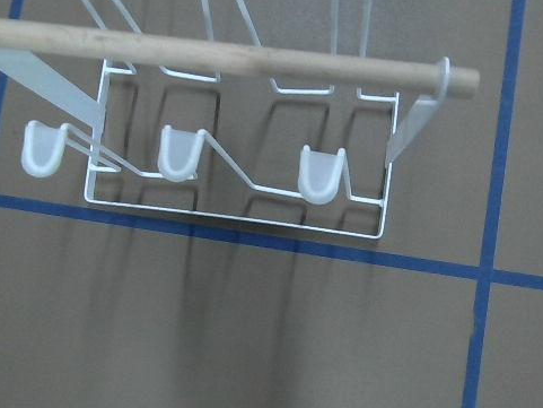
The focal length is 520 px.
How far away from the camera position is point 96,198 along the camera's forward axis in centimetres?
40.8

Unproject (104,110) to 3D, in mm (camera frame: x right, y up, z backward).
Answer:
(-132, 74, -412)

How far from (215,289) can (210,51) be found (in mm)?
212

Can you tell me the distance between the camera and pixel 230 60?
0.770 ft

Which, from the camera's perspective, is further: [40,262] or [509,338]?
[40,262]

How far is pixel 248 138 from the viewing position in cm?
40.6

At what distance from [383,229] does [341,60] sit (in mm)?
188

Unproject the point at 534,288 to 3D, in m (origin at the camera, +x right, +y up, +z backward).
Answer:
(0.193, -0.062, -0.383)

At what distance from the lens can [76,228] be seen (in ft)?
1.346

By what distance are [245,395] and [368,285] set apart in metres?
0.123

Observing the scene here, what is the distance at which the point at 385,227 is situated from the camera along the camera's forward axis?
393mm

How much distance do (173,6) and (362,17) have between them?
0.495 feet

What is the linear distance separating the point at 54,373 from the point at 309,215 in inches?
9.11

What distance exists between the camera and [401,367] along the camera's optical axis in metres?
0.385

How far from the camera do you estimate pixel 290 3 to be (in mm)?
414

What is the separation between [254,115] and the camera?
1.336 ft

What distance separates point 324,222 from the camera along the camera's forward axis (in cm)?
39.5

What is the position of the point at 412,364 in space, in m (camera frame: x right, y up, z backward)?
(0.104, -0.118, -0.384)

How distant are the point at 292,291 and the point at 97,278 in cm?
15.2
